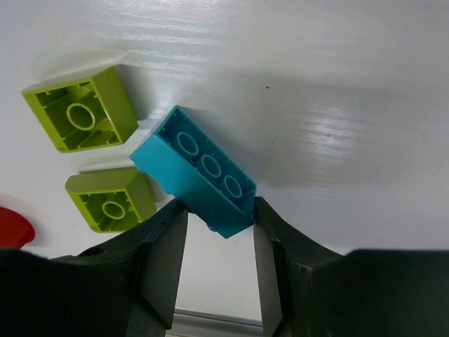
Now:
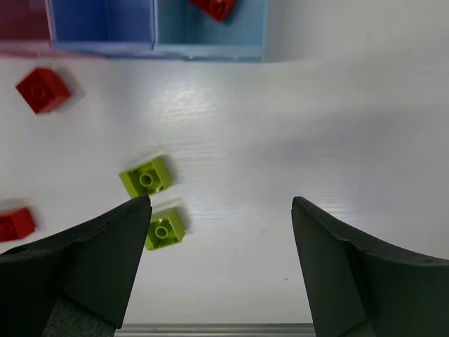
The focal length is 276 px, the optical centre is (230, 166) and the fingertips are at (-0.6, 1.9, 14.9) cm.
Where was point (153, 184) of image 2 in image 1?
[98, 128]
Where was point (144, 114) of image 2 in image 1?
out of view
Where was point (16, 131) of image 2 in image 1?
out of view
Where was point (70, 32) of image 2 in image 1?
out of view
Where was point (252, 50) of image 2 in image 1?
out of view
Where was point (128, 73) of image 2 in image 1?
out of view
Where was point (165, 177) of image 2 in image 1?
[124, 118]
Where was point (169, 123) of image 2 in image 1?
out of view
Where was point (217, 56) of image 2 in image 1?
out of view
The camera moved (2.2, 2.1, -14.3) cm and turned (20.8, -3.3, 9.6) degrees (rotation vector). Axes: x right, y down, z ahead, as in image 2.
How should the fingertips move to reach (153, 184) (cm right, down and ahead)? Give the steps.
Match in image 1: (98, 128)
Lens distortion: small
With the camera's turn undone = (98, 128) rotated by (-20.8, 3.3, -9.6) degrees = (117, 250)
Parallax in y = 250 - 184 = 66 px
Pixels from centre = 250 - 166 = 84 px
Depth = (focal length * move down - pixels from centre * move ahead) / parallax = (276 * 2.1 - 84 * (-14.3)) / 66 = (579.6 - (-1201.2)) / 66 = 1780.8 / 66 = 27.0 cm
Right of the camera = (x - centre x) * depth / focal length = (153 - 230) * 27.0 / 276 = -7.5 cm
Down from the camera = (y - centre y) * depth / focal length = (184 - 166) * 27.0 / 276 = 1.8 cm
Offset = (right, down, depth) - fingertips = (-7.5, 1.8, 27.0) - (-0.6, 1.9, 14.9) = (-6.9, -0.1, 12.1) cm
Would the fingertips close on that exact spot? no
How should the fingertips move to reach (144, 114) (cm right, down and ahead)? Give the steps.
Match in image 1: out of view, so can't triangulate
Estimated depth ~ 27.0 cm
Right of the camera = (x - centre x) * depth / focal length = (144 - 230) * 27.0 / 276 = -8.4 cm
Down from the camera = (y - centre y) * depth / focal length = (114 - 166) * 27.0 / 276 = -5.1 cm
Offset = (right, down, depth) - fingertips = (-8.4, -5.1, 27.0) - (-0.6, 1.9, 14.9) = (-7.8, -7.0, 12.1) cm
Would the fingertips close on that exact spot? no
